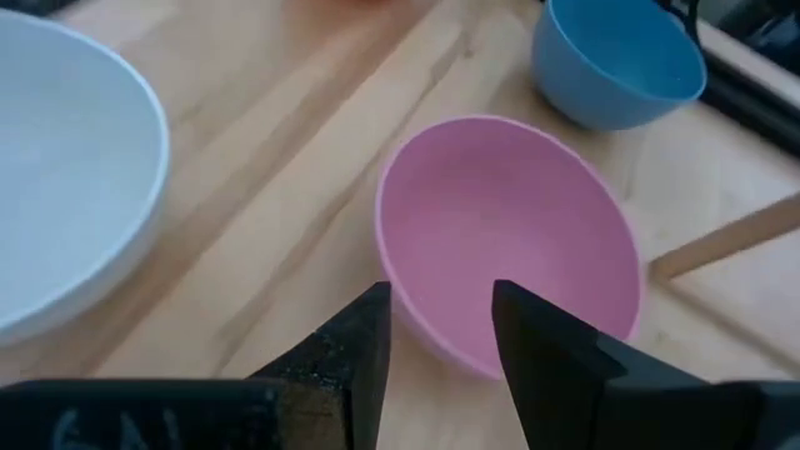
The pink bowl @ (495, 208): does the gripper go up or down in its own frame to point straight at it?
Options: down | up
down
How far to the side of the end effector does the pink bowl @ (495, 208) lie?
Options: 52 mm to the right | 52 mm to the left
52 mm to the right
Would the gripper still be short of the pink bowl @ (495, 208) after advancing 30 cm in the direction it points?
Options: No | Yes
No
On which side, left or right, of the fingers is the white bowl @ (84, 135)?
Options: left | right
left
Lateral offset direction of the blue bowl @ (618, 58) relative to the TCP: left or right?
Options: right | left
right
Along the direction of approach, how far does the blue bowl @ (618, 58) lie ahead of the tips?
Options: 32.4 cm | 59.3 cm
32.4 cm
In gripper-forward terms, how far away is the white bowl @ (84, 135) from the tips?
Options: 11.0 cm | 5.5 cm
11.0 cm
